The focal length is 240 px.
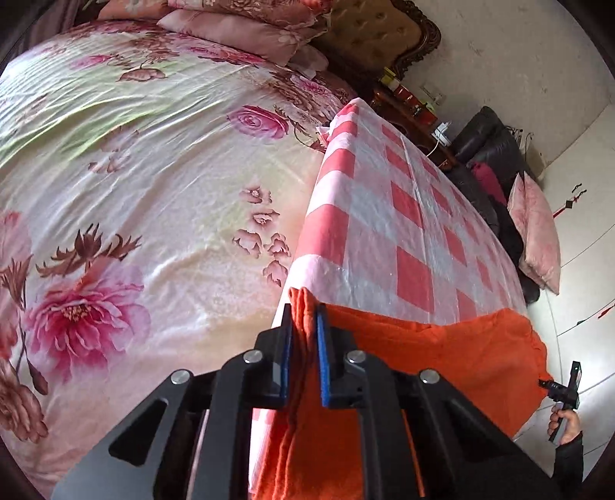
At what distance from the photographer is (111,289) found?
0.17 m

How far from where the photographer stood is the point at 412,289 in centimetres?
20.1

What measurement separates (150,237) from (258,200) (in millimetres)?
158

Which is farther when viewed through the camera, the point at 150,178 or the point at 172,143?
the point at 172,143

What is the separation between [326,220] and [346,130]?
7.79 inches

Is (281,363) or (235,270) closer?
(281,363)

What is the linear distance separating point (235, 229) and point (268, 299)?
0.10 meters

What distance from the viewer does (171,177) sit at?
266 millimetres

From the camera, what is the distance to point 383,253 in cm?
20.3

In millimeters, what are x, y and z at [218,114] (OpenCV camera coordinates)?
(-166, -264, 370)

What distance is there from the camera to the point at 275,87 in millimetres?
556

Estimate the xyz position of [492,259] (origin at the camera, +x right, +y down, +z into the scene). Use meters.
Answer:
(0.452, 0.014, 0.440)

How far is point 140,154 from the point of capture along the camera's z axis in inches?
9.87

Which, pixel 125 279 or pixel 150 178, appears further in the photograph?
pixel 150 178

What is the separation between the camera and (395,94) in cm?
99.5

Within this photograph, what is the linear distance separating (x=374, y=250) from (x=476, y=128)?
4.762ft

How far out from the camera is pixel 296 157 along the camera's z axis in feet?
1.38
